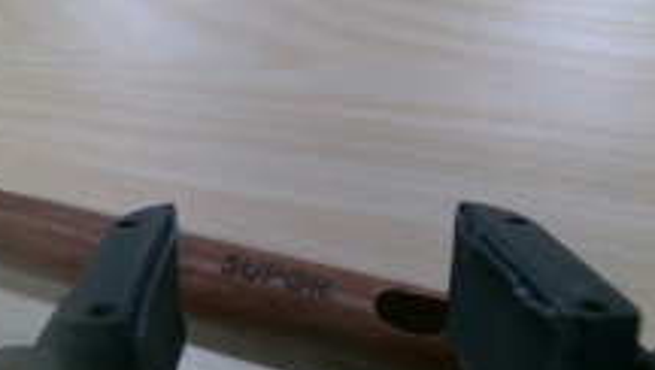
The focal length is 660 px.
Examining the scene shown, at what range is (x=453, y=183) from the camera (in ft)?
0.527

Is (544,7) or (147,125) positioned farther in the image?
(544,7)

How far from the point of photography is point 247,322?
0.127 meters

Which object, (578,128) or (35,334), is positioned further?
(578,128)

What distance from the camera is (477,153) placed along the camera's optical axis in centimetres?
16.6

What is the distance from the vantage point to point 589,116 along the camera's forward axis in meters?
0.172

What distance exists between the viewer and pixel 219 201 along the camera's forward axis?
16.0 centimetres

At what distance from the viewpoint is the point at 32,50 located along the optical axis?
0.654ft

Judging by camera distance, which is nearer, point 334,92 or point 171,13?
point 334,92

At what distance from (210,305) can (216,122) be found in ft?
0.206

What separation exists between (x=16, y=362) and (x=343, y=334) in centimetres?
6.8

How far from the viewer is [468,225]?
9.6 centimetres

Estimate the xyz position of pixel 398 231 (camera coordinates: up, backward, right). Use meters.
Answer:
(-0.011, -0.153, 0.016)

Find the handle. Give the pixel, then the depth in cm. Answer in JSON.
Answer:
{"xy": [283, 286], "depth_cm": 12.6}

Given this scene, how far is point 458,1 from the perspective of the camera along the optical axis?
0.661 feet

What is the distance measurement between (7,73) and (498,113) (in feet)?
0.467

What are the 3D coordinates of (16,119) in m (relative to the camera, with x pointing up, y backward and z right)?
(0.019, -0.181, -0.089)

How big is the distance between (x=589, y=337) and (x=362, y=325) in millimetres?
56
